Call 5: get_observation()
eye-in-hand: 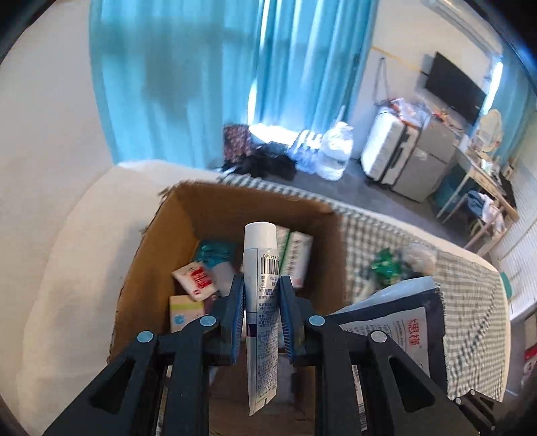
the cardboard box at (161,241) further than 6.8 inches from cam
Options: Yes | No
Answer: Yes
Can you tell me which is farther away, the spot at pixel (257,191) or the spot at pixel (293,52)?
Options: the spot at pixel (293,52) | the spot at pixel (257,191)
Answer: the spot at pixel (293,52)
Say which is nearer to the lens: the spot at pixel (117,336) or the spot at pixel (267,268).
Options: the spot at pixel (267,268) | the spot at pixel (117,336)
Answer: the spot at pixel (267,268)
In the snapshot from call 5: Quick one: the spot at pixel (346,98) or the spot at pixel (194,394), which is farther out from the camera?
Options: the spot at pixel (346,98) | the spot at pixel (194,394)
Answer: the spot at pixel (346,98)
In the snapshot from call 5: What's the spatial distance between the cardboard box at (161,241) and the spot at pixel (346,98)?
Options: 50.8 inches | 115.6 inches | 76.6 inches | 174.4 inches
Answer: 76.6 inches
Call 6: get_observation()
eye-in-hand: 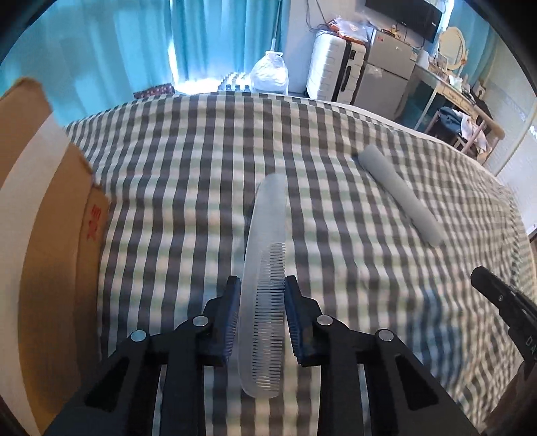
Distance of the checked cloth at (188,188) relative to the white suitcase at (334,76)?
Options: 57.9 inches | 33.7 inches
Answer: 57.9 inches
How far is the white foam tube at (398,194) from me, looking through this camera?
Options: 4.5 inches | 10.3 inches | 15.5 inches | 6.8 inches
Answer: 6.8 inches
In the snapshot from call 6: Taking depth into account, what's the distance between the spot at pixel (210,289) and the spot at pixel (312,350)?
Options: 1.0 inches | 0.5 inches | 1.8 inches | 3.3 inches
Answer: 3.3 inches
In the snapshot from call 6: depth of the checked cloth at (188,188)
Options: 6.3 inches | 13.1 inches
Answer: 6.3 inches
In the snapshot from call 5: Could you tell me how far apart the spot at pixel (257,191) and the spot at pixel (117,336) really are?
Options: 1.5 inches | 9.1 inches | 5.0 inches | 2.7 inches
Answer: 9.1 inches
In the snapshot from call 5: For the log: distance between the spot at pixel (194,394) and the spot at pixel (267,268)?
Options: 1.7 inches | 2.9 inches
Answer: 2.9 inches
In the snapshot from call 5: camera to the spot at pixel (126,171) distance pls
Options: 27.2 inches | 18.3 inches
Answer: 18.3 inches
